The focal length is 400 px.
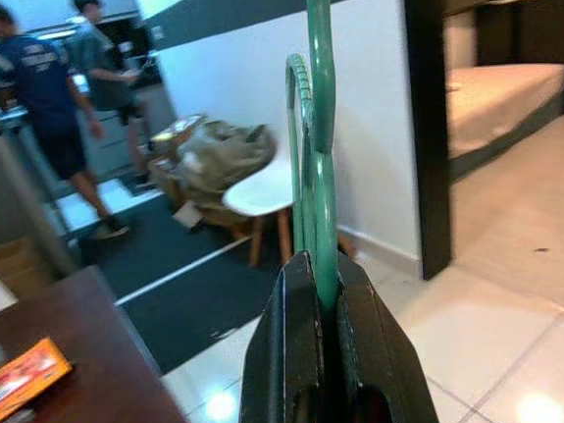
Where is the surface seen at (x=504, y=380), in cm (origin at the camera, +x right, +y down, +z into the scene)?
(63.7, 48.3, 113.9)

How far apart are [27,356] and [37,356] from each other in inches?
1.06

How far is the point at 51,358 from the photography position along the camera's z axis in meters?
0.519

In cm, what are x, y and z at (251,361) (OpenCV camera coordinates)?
(-0.6, 2.7, 7.3)

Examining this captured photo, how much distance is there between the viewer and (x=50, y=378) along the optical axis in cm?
48.0

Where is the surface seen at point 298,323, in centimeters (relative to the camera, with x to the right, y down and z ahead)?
(0.3, 2.0, 7.3)

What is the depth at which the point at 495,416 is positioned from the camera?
1.051 meters

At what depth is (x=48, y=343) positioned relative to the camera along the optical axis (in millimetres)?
567

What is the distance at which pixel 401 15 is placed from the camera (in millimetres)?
1137

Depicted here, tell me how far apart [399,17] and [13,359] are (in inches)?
47.10

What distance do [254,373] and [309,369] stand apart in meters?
0.011

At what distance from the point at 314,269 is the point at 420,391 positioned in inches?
1.27

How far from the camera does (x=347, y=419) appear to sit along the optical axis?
6.6 cm

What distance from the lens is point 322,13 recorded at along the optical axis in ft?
0.266

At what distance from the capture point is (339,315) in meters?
0.077

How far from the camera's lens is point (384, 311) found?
78mm
